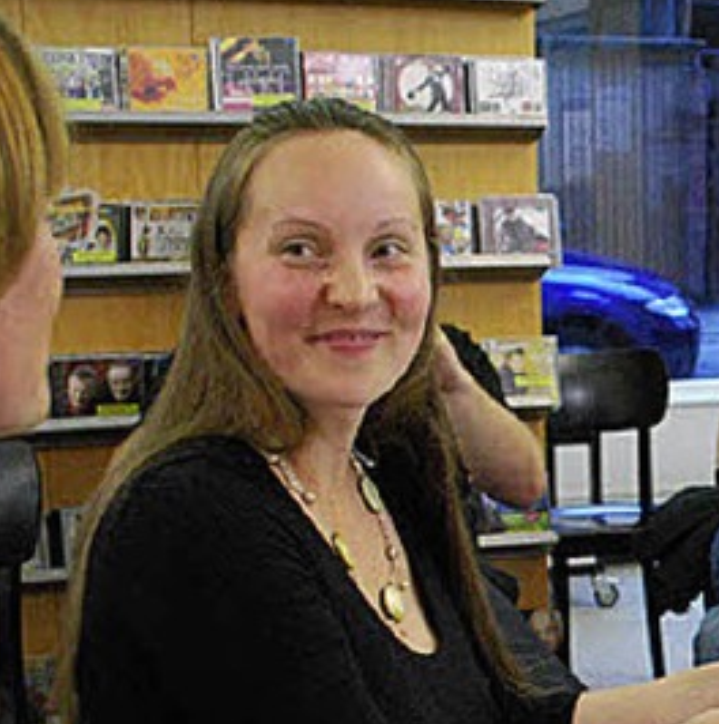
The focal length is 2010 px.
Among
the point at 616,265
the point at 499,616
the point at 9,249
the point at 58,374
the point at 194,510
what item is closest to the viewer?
the point at 9,249

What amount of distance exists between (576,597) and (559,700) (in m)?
5.27

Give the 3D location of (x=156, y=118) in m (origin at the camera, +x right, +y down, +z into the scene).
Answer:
(-0.50, -0.60, 5.08)

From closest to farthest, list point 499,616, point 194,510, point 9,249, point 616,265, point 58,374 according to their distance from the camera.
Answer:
point 9,249
point 194,510
point 499,616
point 58,374
point 616,265

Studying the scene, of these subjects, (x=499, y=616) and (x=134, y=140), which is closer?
(x=499, y=616)

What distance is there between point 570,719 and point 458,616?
0.16 m

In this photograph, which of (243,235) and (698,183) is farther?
(698,183)

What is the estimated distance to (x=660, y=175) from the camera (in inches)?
316

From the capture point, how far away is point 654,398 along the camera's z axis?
5.44 meters

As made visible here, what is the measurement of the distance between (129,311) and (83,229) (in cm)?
26

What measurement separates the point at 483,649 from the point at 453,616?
0.16 ft

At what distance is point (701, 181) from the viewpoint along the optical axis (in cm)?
808

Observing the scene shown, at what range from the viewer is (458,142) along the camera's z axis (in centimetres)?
554

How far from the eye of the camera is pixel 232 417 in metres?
1.85

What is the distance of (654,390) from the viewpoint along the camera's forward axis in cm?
545

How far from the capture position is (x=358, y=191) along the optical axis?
1968 mm

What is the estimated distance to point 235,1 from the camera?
5307mm

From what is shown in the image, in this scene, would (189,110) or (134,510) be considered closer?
(134,510)

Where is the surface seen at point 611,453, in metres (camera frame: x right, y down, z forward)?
(0.95, 0.34, 7.51)

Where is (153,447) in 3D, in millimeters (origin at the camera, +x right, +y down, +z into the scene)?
(-185, 78, 1818)

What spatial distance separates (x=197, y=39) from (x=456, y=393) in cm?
179

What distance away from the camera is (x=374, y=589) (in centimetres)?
193

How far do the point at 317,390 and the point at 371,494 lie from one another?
0.59 ft
